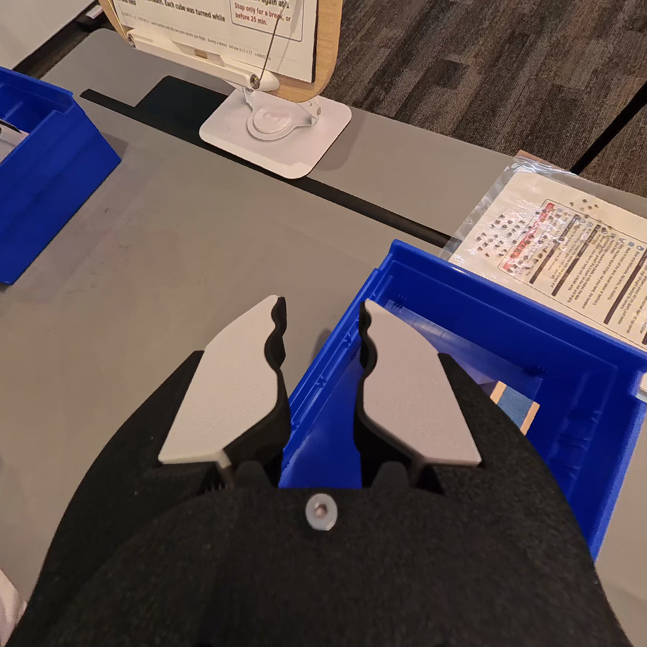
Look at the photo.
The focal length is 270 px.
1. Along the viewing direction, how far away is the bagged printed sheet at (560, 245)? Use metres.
0.333 m from the camera.
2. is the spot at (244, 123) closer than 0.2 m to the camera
No.
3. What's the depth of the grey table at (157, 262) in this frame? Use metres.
Approximately 0.394 m.
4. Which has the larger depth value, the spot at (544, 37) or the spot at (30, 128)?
I'd go with the spot at (544, 37).
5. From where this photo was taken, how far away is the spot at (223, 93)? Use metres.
It's 0.491 m away.
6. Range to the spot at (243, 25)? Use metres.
Roughly 0.262 m.
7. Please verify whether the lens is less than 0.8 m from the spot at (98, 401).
Yes.
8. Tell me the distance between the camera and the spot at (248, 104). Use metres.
The spot at (248, 104) sits about 0.467 m away.
